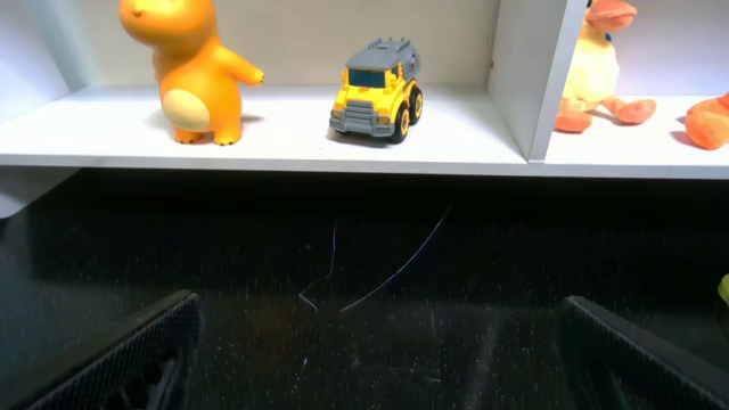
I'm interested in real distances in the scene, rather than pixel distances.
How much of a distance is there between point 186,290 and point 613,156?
368mm

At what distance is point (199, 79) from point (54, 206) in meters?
0.294

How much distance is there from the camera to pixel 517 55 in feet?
1.078

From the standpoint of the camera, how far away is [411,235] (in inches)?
14.62

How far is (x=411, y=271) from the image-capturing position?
12.95 inches

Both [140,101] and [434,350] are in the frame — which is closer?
[434,350]

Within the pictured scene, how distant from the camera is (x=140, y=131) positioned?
0.365 m

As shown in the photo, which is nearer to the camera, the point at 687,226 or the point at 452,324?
the point at 452,324

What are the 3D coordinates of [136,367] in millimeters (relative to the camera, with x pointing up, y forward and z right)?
(-32, 74, -44)

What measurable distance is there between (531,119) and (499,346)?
174mm

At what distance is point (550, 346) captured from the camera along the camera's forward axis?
0.860ft

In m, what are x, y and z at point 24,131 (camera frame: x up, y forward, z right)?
(0.077, 0.377, -0.342)

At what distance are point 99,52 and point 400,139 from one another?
0.426 meters

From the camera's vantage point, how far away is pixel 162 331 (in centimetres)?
8.2

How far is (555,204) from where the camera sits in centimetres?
40.9

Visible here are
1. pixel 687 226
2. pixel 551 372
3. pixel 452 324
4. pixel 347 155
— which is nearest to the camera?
pixel 551 372

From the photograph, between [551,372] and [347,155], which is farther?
[347,155]

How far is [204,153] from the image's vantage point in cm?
31.8

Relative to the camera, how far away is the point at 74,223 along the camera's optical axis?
406 mm

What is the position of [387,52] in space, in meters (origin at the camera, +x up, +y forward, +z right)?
(0.126, 0.304, 0.026)

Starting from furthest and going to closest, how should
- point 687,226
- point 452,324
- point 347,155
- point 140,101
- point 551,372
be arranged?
point 140,101, point 687,226, point 347,155, point 452,324, point 551,372

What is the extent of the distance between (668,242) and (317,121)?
0.359 metres

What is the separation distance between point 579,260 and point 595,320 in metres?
0.293
